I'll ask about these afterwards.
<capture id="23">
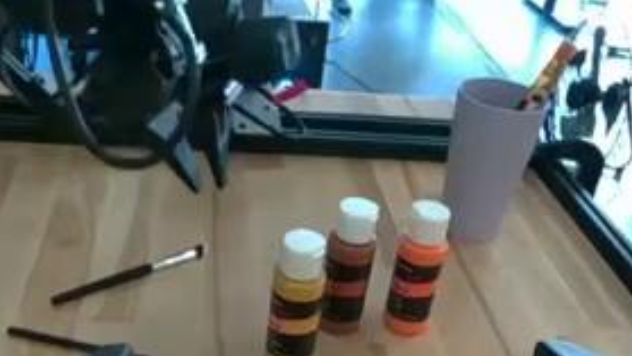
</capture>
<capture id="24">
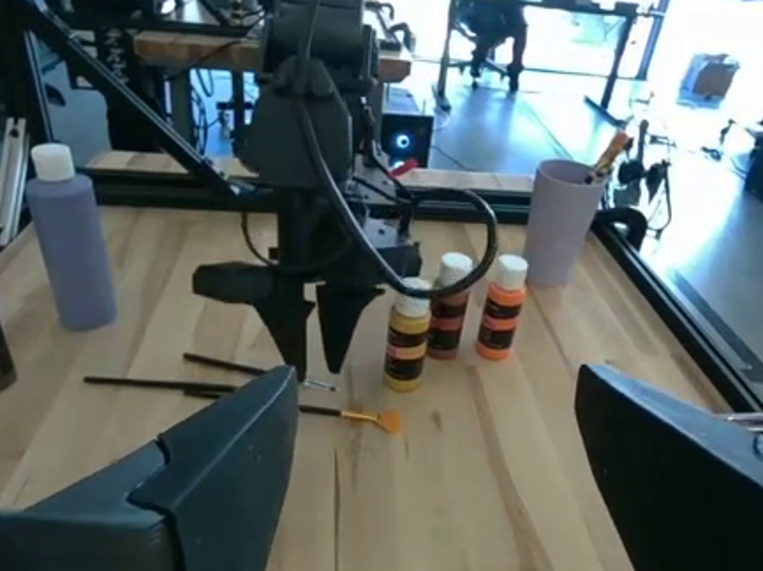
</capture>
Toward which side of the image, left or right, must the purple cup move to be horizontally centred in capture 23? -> left
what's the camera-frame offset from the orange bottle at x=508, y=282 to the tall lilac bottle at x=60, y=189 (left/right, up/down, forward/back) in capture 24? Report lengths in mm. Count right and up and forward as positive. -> [-367, 74, -47]
